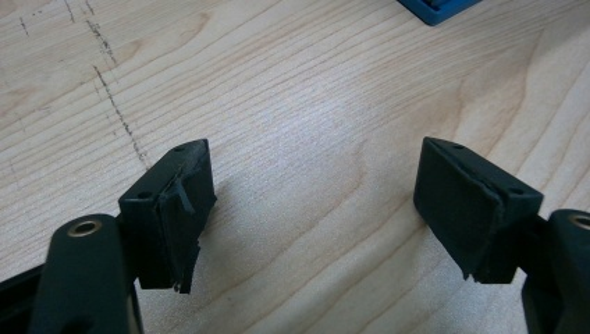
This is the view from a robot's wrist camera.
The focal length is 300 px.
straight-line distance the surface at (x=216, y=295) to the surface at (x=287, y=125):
6.6 cm
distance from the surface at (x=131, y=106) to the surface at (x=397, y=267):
11.9 cm
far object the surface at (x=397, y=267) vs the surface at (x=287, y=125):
the surface at (x=287, y=125)
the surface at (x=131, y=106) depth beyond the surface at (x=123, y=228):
5.8 cm
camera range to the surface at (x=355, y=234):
10.2 cm
